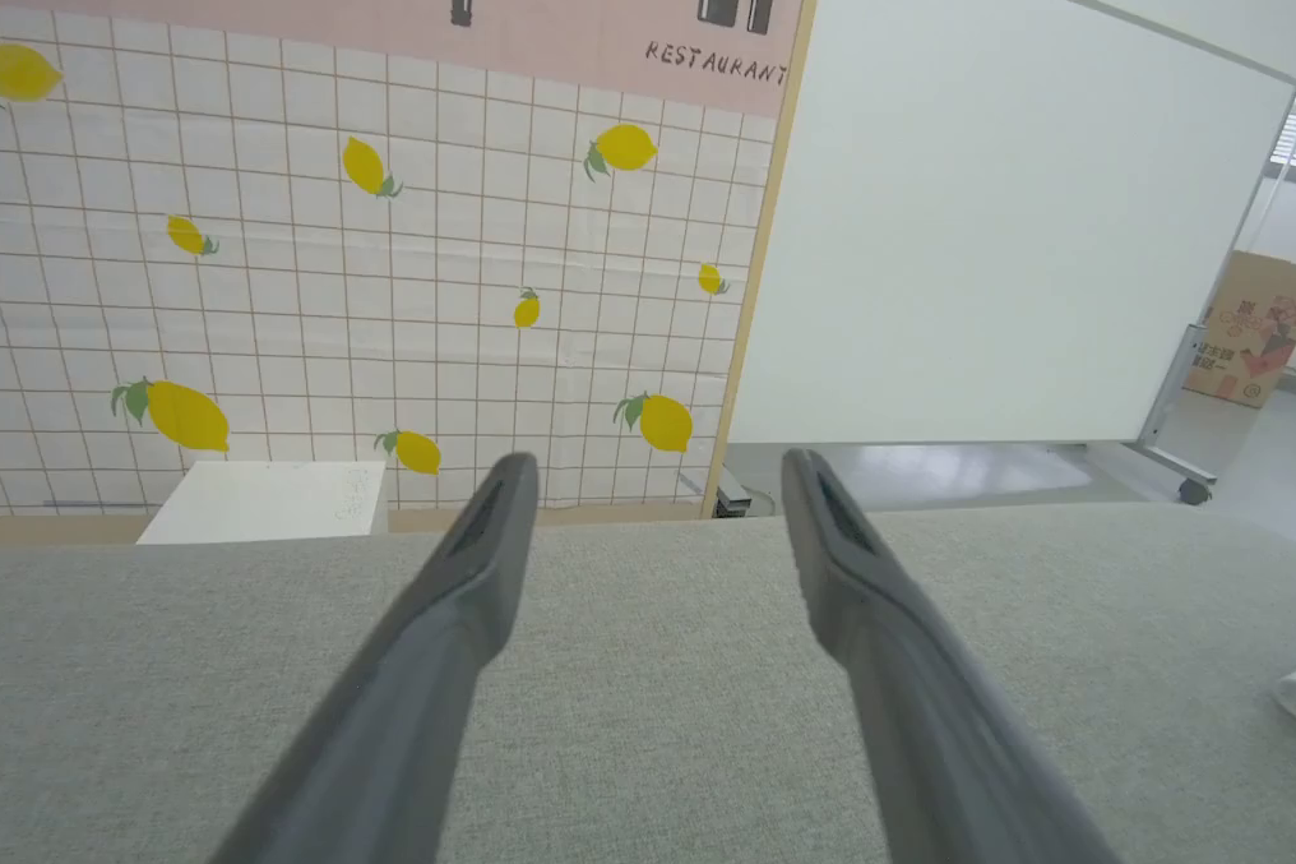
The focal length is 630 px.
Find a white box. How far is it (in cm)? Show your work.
Location: (267, 499)
Endpoints: (165, 502), (385, 502)
Size in pixels = 385 - 165 = 220 px
Actual size ~ 23.5 cm
Depth = focal length * actual size / size in pixels = 630 * 23.5 / 220 = 67.3 cm
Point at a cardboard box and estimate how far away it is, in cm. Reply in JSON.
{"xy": [1258, 329], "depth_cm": 216.1}
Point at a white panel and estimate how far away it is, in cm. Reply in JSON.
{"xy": [996, 221], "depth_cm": 110.9}
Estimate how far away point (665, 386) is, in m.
0.872
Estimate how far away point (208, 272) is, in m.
0.675
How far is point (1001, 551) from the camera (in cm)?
39.9
